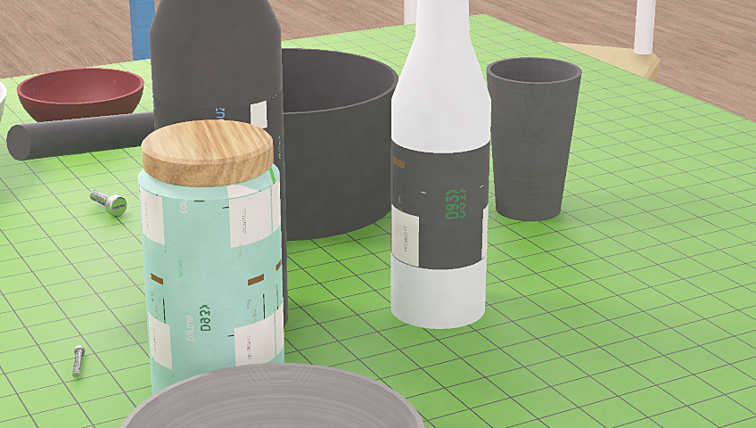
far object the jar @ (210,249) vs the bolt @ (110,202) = the bolt
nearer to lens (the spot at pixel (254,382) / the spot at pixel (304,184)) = the spot at pixel (254,382)
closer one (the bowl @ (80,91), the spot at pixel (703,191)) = the spot at pixel (703,191)
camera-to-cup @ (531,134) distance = 1.018 metres
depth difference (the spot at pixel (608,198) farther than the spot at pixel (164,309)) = 0.334 metres
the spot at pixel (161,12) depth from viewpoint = 0.810 metres
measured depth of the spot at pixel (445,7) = 0.826 metres
